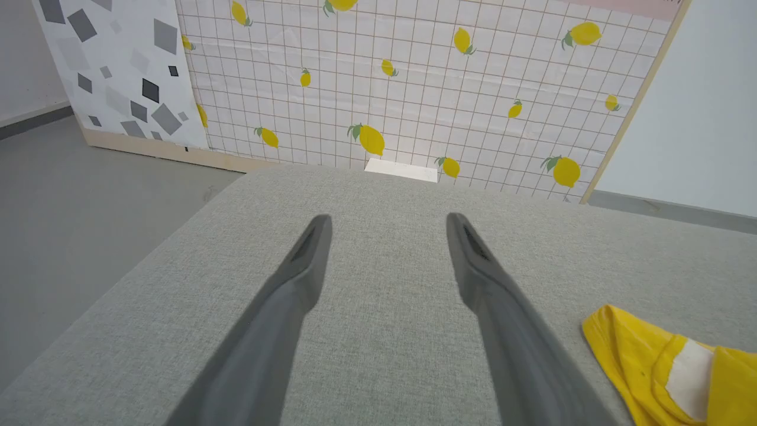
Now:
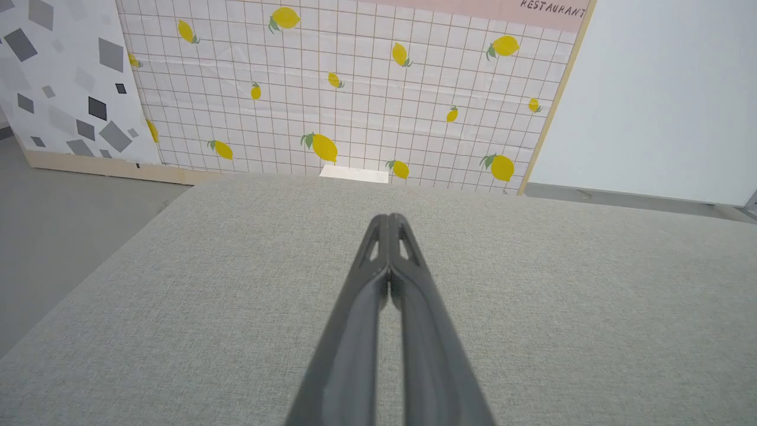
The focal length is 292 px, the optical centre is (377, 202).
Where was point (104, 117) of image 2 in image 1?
[156, 99]
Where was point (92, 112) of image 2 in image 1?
[145, 94]
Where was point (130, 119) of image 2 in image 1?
[181, 102]
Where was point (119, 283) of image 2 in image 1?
[160, 287]
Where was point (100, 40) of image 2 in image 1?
[156, 21]
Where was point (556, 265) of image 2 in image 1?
[679, 306]
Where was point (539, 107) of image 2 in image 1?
[617, 106]
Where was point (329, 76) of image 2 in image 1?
[382, 63]
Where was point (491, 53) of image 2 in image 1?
[567, 42]
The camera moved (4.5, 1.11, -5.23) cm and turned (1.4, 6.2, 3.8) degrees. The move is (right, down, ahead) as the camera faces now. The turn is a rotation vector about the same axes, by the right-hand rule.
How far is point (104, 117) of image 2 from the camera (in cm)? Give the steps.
Same point in image 1: (156, 99)
Lens distortion: too large to triangulate
Depth ≈ 93.6 cm
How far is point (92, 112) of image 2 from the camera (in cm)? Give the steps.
Same point in image 1: (145, 94)
Lens distortion: too large to triangulate
Depth ≈ 92.7 cm
